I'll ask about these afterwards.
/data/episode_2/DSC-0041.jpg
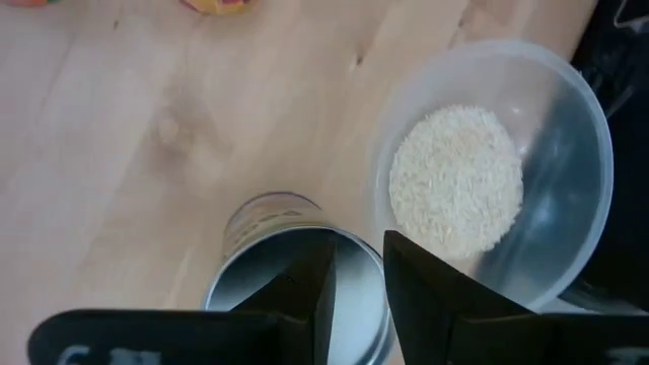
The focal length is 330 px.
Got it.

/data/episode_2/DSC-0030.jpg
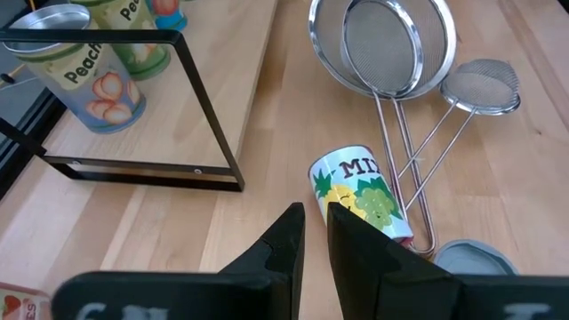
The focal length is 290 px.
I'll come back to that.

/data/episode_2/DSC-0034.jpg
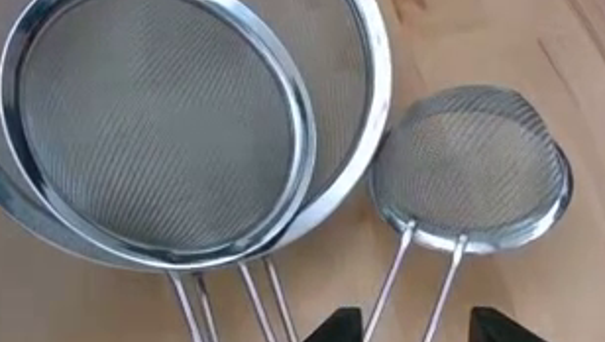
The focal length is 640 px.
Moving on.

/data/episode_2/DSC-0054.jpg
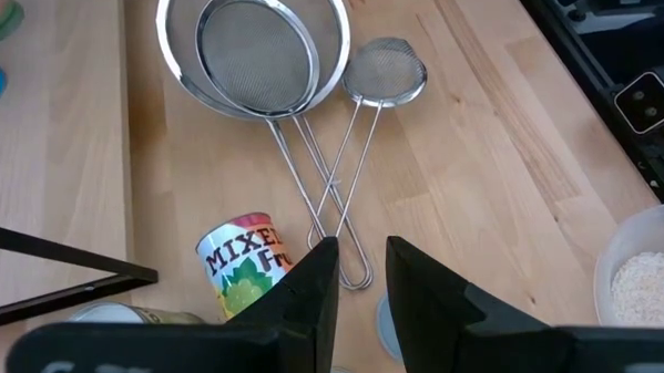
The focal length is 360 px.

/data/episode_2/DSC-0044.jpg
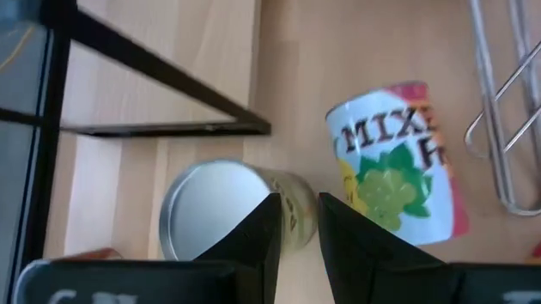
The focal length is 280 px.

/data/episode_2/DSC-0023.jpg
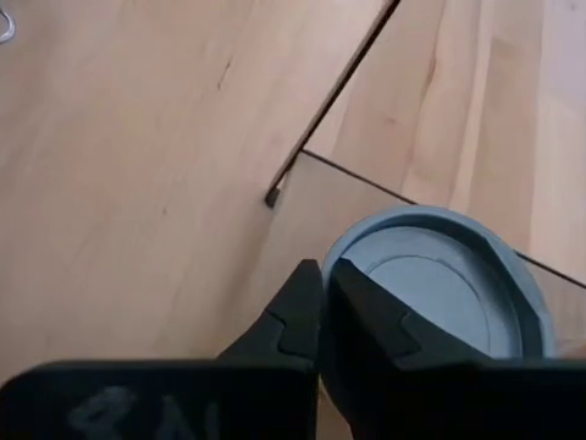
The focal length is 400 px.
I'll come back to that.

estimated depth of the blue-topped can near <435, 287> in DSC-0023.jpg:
4.5 in
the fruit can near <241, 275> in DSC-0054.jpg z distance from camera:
9.9 in
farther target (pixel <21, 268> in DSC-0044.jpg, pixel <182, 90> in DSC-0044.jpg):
pixel <21, 268> in DSC-0044.jpg
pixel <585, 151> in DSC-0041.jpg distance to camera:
7.7 in
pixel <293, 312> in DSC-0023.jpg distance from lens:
2.9 in
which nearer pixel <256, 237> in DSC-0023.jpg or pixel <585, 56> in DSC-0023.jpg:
pixel <256, 237> in DSC-0023.jpg
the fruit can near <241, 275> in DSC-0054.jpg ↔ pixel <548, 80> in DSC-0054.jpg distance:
14.0 in
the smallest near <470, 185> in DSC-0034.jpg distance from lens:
9.6 in
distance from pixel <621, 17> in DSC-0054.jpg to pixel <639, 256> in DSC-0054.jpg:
10.9 in
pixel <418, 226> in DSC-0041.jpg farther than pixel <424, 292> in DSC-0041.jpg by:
5.4 in
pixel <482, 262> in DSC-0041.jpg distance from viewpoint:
8.6 in
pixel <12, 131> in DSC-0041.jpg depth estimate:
6.4 in
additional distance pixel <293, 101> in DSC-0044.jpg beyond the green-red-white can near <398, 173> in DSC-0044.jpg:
3.6 in
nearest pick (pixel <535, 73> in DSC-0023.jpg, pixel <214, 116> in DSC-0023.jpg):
pixel <214, 116> in DSC-0023.jpg
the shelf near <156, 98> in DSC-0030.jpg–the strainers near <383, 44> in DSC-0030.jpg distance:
10.5 in
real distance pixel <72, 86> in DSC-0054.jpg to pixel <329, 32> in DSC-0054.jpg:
10.3 in
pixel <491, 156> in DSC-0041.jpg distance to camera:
8.4 in
